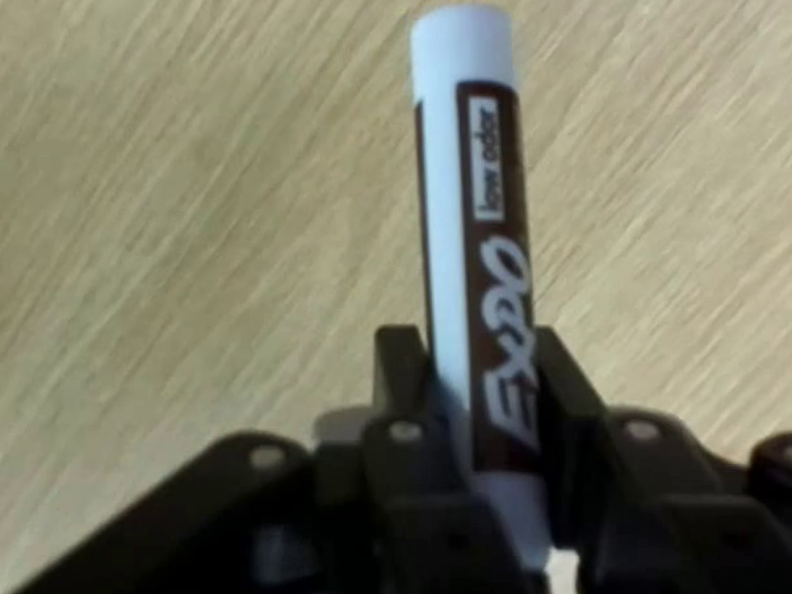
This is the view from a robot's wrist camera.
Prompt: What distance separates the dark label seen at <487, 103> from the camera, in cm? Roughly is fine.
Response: 17 cm

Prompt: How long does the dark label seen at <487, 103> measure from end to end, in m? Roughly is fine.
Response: 0.07 m

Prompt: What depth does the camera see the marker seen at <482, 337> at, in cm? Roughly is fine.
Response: 15 cm

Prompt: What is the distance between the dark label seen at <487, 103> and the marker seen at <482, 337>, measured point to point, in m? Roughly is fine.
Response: 0.04 m

